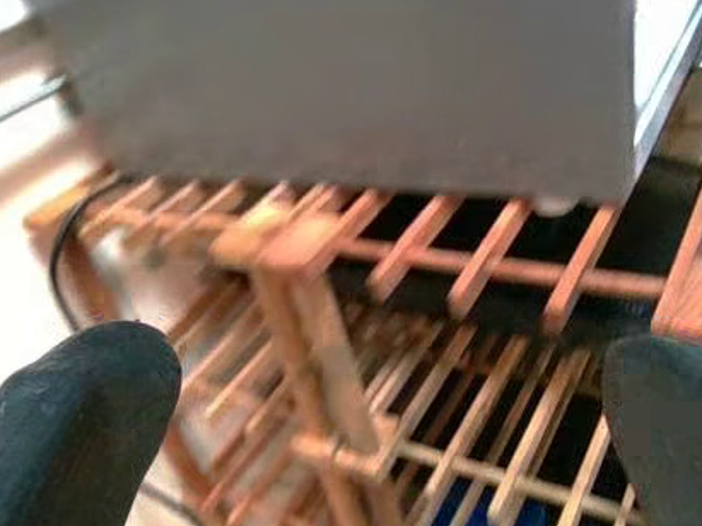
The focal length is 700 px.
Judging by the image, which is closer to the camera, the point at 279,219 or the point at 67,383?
the point at 67,383

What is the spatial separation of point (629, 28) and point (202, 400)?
46.5 centimetres

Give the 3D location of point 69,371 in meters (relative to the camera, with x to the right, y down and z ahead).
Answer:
(-0.031, 0.012, 0.075)

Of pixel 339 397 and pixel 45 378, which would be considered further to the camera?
pixel 339 397

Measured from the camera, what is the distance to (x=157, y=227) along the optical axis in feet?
1.586

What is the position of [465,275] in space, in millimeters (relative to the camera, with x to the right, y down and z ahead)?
(56, 7, 346)

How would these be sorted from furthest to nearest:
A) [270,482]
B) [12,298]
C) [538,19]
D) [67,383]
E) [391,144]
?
[270,482] → [12,298] → [391,144] → [538,19] → [67,383]

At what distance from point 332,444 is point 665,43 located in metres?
0.347

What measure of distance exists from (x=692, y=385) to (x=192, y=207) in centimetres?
45.8

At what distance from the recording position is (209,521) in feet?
2.377

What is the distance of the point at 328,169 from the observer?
1.477ft

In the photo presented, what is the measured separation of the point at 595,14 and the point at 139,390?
291mm

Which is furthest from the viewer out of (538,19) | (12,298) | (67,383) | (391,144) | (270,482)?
(270,482)

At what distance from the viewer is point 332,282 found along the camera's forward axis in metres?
0.428

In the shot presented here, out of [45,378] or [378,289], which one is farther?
[378,289]

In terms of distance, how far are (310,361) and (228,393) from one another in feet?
0.461

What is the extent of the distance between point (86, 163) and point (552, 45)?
0.405 metres

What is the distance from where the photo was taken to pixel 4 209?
53.1 cm

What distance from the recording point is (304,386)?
1.565ft

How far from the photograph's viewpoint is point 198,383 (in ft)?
1.984

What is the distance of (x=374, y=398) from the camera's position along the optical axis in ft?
1.787

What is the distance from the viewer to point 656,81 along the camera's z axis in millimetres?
406

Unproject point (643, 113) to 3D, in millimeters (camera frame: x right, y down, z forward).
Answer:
(158, -81, 387)
